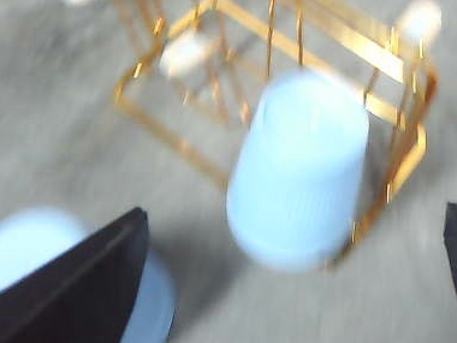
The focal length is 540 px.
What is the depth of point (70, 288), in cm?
8.8
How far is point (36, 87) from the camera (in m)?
0.45
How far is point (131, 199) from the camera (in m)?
0.40
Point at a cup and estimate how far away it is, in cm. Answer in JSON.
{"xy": [295, 182], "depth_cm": 25.9}
